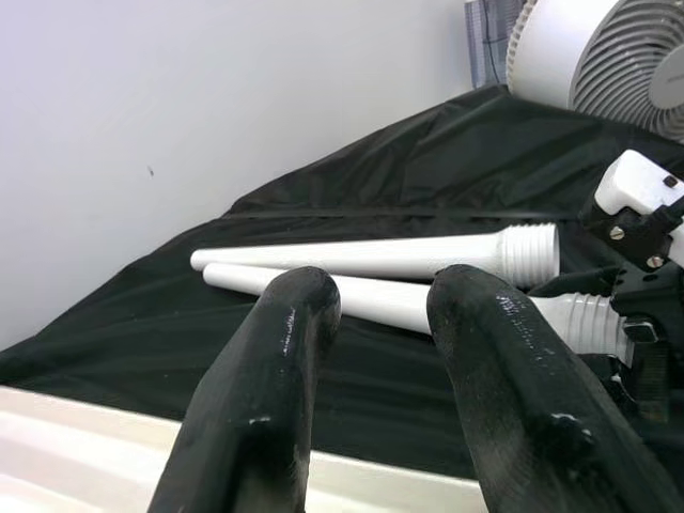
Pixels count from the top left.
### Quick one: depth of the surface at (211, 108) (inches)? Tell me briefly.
That's 23.9 inches.

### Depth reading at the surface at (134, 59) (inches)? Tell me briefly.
20.5 inches from the camera.

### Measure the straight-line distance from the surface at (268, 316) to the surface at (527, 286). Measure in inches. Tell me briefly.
Estimated: 11.6 inches.

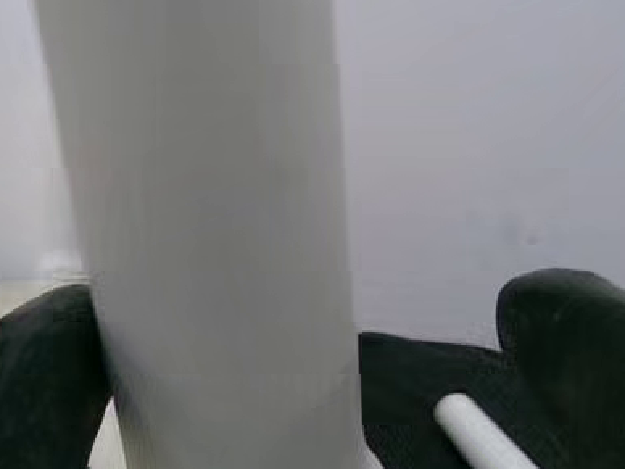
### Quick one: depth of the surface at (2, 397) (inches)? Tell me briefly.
That's 2.4 inches.

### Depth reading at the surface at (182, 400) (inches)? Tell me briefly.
3.1 inches from the camera.

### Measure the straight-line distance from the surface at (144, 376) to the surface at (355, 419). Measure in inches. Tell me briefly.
Estimated: 1.2 inches.

